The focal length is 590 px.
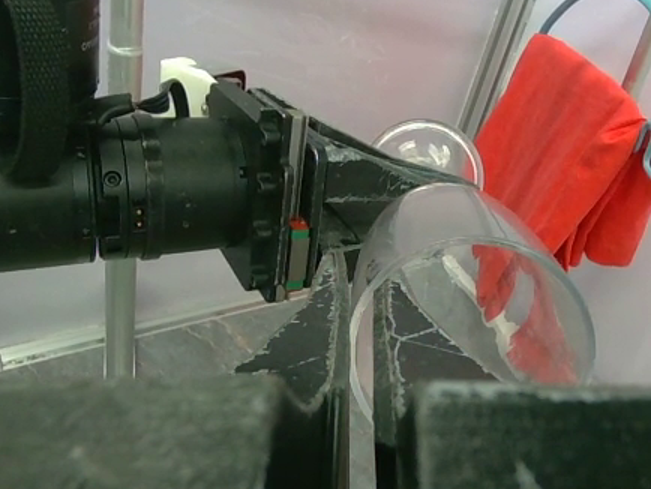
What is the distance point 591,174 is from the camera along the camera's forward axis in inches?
17.56

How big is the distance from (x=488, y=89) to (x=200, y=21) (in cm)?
43.3

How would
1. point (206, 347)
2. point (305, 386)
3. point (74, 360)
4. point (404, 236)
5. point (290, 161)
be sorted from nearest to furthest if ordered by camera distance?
1. point (305, 386)
2. point (404, 236)
3. point (290, 161)
4. point (74, 360)
5. point (206, 347)

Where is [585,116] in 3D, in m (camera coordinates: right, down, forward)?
(0.225, -0.111, 0.483)

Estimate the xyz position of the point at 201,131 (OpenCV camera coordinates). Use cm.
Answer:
(-4.8, -4.4, 22.9)

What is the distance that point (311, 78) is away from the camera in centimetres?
68.9

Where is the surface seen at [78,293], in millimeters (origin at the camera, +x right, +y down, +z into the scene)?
(-286, 55, 708)

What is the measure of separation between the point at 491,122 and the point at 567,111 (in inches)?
7.45

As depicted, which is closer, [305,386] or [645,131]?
[305,386]

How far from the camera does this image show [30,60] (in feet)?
0.547

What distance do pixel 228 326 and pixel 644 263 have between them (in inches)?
19.76

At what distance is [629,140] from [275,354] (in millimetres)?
420

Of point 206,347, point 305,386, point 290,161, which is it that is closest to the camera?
point 305,386

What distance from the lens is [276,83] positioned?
2.196ft

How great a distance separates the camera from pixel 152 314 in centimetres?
72.9

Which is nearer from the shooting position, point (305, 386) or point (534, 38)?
point (305, 386)

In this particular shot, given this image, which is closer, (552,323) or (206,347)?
(552,323)

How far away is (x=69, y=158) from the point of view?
0.205 m

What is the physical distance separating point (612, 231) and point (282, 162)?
1.174 feet

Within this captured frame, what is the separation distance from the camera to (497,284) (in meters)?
0.166

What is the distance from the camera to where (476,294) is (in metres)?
0.171

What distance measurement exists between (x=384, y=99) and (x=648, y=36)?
0.330 metres

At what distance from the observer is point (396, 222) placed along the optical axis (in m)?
0.163
